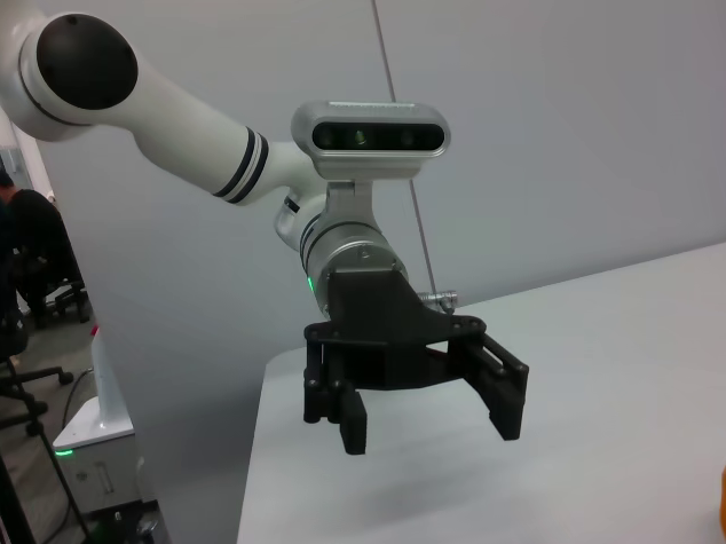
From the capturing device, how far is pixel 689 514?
406 mm

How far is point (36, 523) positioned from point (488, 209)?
2.052 m

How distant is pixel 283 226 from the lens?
54.9 cm

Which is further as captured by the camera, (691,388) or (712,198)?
(712,198)

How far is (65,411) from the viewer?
2.977 metres

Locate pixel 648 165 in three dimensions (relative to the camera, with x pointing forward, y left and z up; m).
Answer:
(0.803, -0.330, 0.123)

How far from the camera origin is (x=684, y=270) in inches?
31.40

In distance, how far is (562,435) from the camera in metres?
0.517

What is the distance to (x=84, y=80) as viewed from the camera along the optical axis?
398 millimetres

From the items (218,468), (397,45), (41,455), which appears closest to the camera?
(397,45)

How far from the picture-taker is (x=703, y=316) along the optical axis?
660mm

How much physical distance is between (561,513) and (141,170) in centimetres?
56.4

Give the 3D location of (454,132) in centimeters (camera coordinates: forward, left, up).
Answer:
(77.3, -10.2, 15.6)

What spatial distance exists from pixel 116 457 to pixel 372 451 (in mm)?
1797

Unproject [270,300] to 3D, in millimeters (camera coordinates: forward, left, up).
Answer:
(823, 109, -34)

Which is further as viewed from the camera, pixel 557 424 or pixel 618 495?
pixel 557 424

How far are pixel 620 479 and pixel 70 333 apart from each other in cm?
413.7

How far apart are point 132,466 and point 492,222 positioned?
5.649 ft

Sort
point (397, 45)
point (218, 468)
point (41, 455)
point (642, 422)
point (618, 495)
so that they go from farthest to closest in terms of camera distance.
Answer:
point (41, 455)
point (218, 468)
point (397, 45)
point (642, 422)
point (618, 495)

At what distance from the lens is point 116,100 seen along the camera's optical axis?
1.369 feet

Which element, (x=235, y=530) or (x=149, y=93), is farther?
(x=235, y=530)

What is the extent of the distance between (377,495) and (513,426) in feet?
0.641

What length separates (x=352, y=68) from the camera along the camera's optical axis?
74.3 cm
